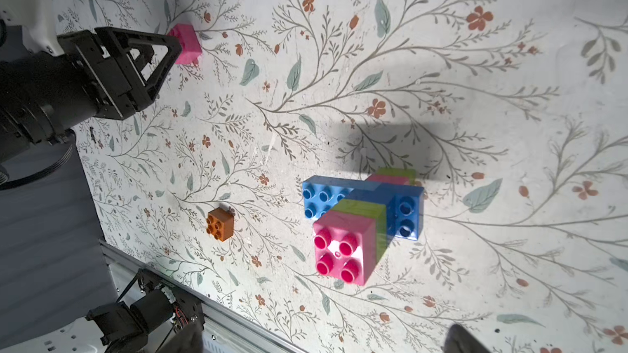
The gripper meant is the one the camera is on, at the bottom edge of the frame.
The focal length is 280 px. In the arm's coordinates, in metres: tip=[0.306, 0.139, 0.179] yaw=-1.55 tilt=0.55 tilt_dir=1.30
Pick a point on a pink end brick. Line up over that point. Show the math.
Pink end brick: at (344, 240)
Spot straight below the gripper: (413, 213)
Error right in the picture ≈ -0.021 m
Error up in the picture ≈ 0.004 m
Picture right, in the arm's axes = (cos(yaw), sin(yaw)) = (cos(-1.55), sin(-1.55)) = (0.021, -1.000)
Picture up, in the arm's axes = (-sin(yaw), cos(yaw)) = (1.000, 0.021)
Move = error right * picture right + error up * picture up = -0.021 * (0.021, -1.000) + 0.004 * (1.000, 0.021) = (0.004, 0.021) m
Target = tip + move = (0.306, 0.139) + (0.004, 0.021) = (0.310, 0.160) m
Distance to move = sqrt(0.004^2 + 0.021^2) = 0.021 m
Lined up already (within 0.02 m)? 0.021 >= 0.02, so no
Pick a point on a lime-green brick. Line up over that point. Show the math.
Lime-green brick: at (402, 171)
Spot straight below the gripper: (413, 213)
Error right in the picture ≈ -0.025 m
Error up in the picture ≈ 0.011 m
Picture right, in the arm's axes = (cos(yaw), sin(yaw)) = (cos(-1.55), sin(-1.55)) = (0.021, -1.000)
Picture up, in the arm's axes = (-sin(yaw), cos(yaw)) = (1.000, 0.021)
Move = error right * picture right + error up * picture up = -0.025 * (0.021, -1.000) + 0.011 * (1.000, 0.021) = (0.010, 0.025) m
Target = tip + move = (0.306, 0.139) + (0.010, 0.025) = (0.316, 0.164) m
Distance to move = sqrt(0.010^2 + 0.025^2) = 0.027 m
Lined up already (within 0.02 m)? 0.027 >= 0.02, so no
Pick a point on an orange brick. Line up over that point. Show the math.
Orange brick: at (220, 218)
Spot straight below the gripper: (413, 213)
Error right in the picture ≈ -0.264 m
Error up in the picture ≈ -0.085 m
Picture right, in the arm's axes = (cos(yaw), sin(yaw)) = (cos(-1.55), sin(-1.55)) = (0.021, -1.000)
Picture up, in the arm's axes = (-sin(yaw), cos(yaw)) = (1.000, 0.021)
Move = error right * picture right + error up * picture up = -0.264 * (0.021, -1.000) + (-0.085) * (1.000, 0.021) = (-0.091, 0.262) m
Target = tip + move = (0.306, 0.139) + (-0.091, 0.262) = (0.215, 0.401) m
Distance to move = sqrt((-0.091)^2 + 0.262^2) = 0.277 m
Lined up already (within 0.02 m)? 0.277 >= 0.02, so no
